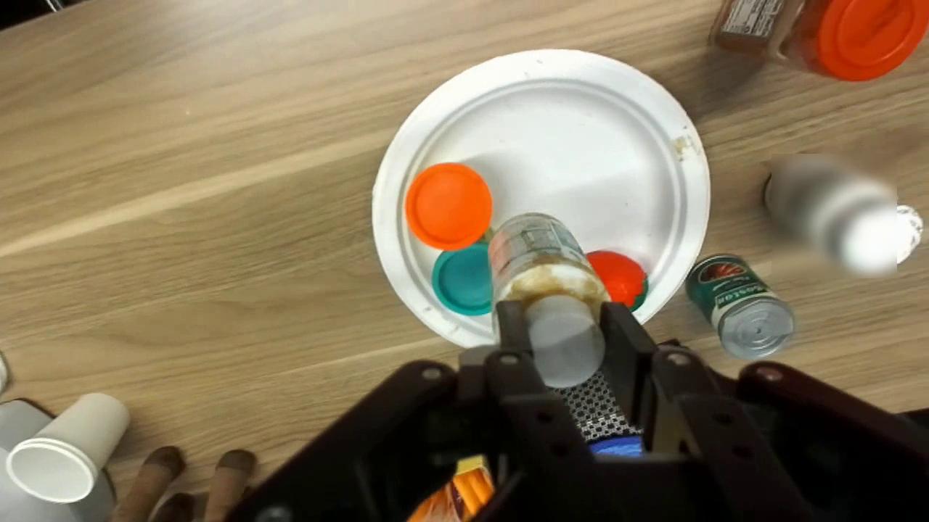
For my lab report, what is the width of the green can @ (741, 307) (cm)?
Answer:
4.5 cm
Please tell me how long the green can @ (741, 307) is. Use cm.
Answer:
7.6 cm
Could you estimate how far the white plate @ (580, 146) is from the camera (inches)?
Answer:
13.6 in
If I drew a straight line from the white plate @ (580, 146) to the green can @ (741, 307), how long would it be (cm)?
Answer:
14.2 cm
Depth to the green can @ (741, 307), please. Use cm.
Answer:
32.7 cm
